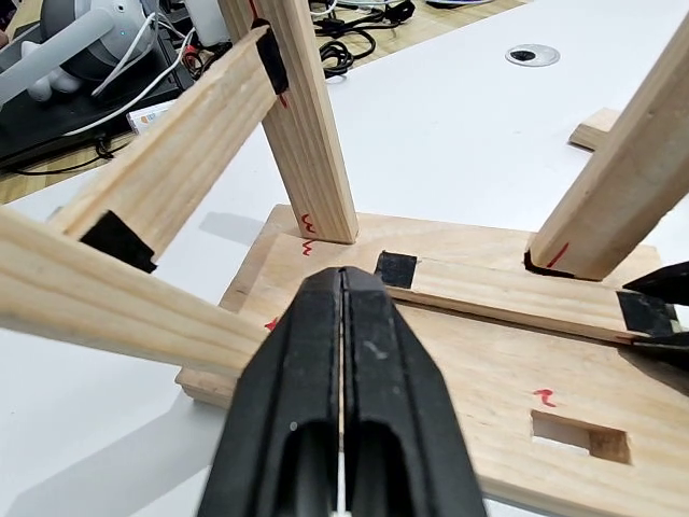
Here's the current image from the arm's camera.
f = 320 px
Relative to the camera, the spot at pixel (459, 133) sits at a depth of 32 centimeters.
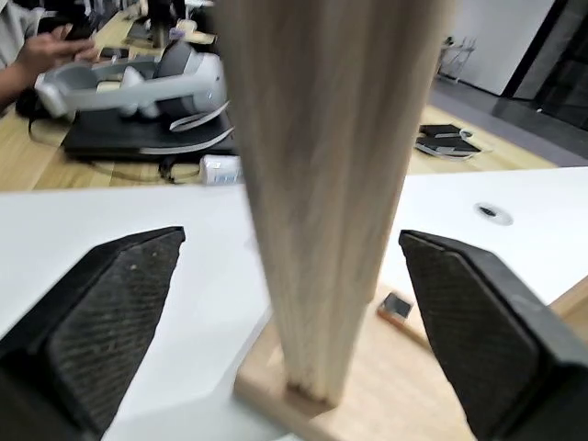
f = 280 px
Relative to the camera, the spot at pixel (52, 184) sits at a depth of 36 centimeters.
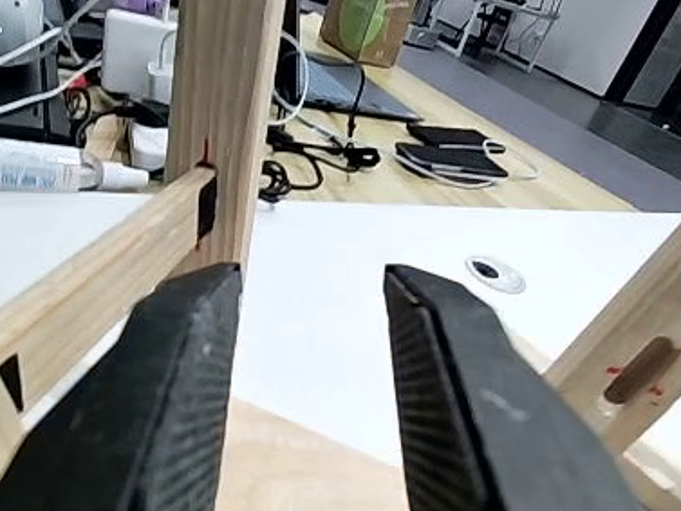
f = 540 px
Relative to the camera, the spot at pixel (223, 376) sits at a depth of 8 centimeters.
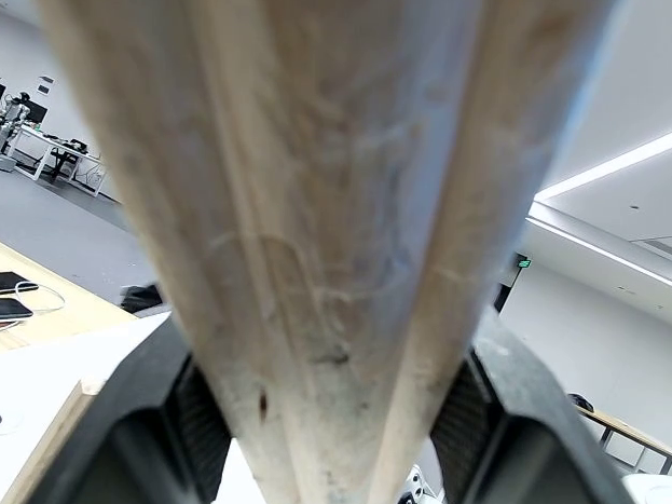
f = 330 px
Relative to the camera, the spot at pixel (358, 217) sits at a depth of 4 centimeters.
